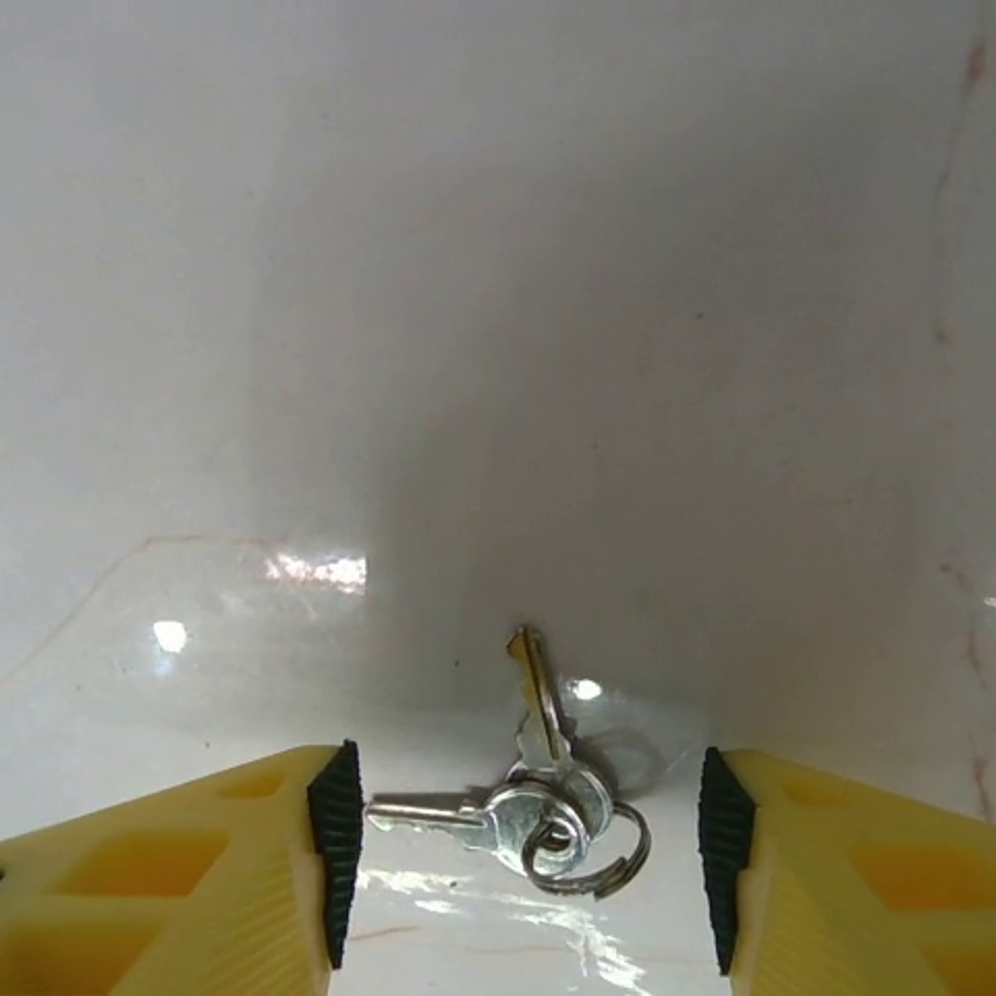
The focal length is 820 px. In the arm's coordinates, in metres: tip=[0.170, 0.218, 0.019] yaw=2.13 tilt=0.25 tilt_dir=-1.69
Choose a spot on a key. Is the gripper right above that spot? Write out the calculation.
Key: at (536, 799)
Going straight down, the gripper lands at: (544, 751)
Gap right in the image ≈ -0.001 m
Gap up in the image ≈ -0.007 m
Image right, in the arm's axes = (cos(yaw), sin(yaw)) = (cos(2.13), sin(2.13)) = (-0.531, 0.848)
Image up, in the arm's axes = (-sin(yaw), cos(yaw)) = (-0.848, -0.531)
Move = gap right × image right + gap up × image up = -0.001 × (-0.531, 0.848) + (-0.007) × (-0.848, -0.531) = (0.006, 0.003) m
Target = tip + move = (0.170, 0.218) + (0.006, 0.003) = (0.176, 0.221) m
Distance to move = √(0.006² + 0.003²) = 0.007 m
Lined up (within 0.02 m)? 0.007 < 0.02, so yes
